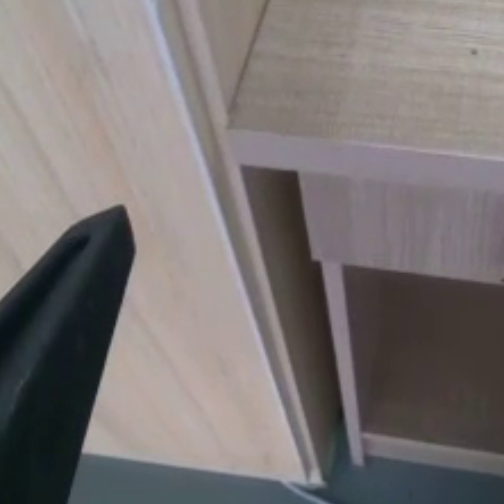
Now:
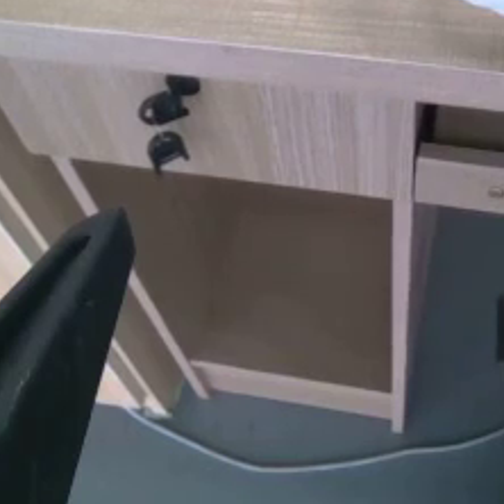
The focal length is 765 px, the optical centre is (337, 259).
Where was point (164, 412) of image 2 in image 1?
[320, 481]
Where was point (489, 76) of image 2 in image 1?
out of view
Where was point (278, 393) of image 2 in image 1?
[442, 462]
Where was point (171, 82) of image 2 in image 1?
out of view
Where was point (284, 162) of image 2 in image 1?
out of view
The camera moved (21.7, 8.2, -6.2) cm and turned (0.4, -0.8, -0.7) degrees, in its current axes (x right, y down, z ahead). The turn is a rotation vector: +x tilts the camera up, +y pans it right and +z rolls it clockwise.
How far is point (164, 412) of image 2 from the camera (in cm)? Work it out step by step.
Same point in image 1: (320, 481)
Lens distortion: small
Corrected for the turn = (320, 481) rotated by (-0.4, 0.8, 0.7) degrees = (328, 487)
Shift in x = 328 − 164 = 164 px
Pixels from centre = 328 − 337 = -9 px
Depth = (focal length × move right − pixels from centre × move ahead) / shift = (765 × 21.7 − (-9) × (-6.2)) / 164 = (16600.5 − 55.8) / 164 = 16544.7 / 164 = 100.9 cm
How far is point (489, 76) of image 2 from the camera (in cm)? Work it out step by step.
Same point in image 1: out of view, so can't triangulate
Estimated depth ≈ 38.8 cm
